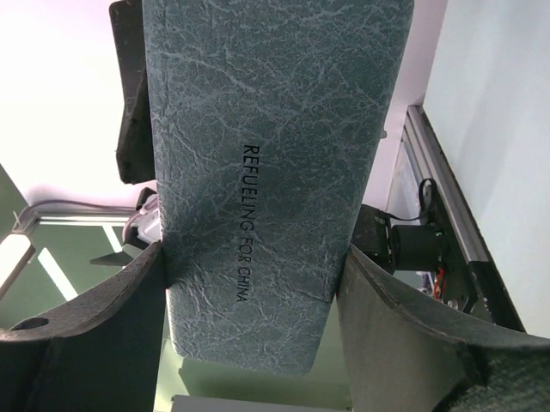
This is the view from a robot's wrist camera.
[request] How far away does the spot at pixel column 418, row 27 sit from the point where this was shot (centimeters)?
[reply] about 60.7 cm
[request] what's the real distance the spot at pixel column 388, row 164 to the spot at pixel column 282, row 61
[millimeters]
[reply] about 751 mm
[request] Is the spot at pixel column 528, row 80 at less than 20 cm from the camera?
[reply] no
